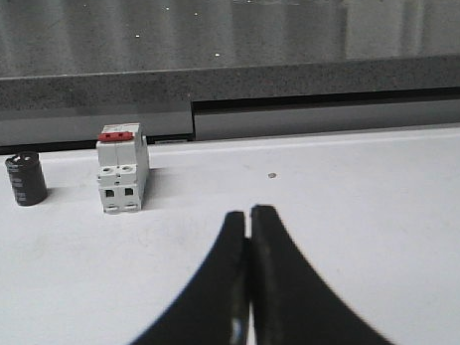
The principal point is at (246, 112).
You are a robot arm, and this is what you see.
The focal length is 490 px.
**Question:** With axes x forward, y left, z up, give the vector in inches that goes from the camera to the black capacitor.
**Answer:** (18.5, 8.2, -2.5)

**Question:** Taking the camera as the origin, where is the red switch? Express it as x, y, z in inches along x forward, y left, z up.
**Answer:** (17.8, 4.7, -0.9)

